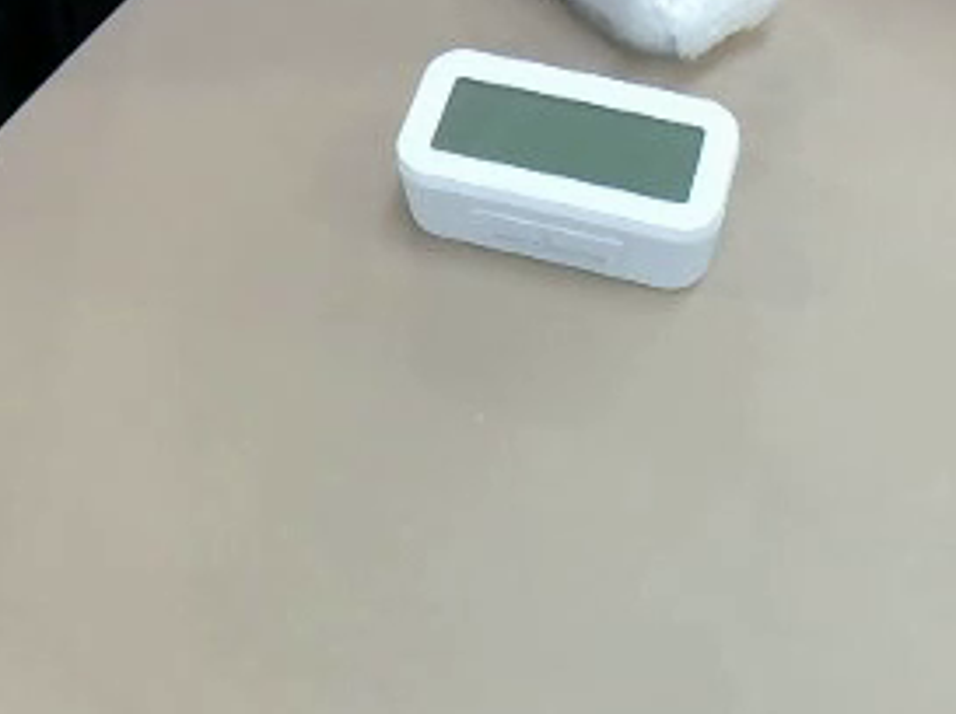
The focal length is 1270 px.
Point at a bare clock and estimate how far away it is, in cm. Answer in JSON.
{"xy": [569, 162], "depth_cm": 49.7}
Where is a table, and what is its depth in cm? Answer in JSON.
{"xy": [253, 547], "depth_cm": 50.5}
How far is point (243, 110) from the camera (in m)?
0.575
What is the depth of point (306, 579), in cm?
49.9
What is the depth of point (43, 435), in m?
0.530
